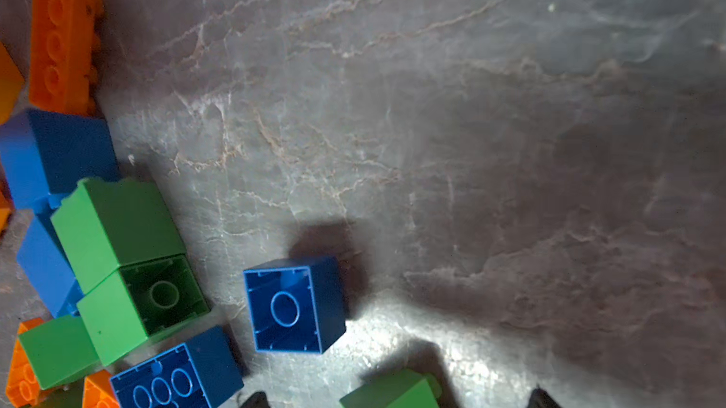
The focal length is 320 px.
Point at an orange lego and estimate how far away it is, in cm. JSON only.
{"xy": [66, 0], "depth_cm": 15.7}
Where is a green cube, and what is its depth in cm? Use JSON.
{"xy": [114, 224], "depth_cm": 14.4}
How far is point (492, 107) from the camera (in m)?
0.111
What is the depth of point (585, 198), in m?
0.105
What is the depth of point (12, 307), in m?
0.234
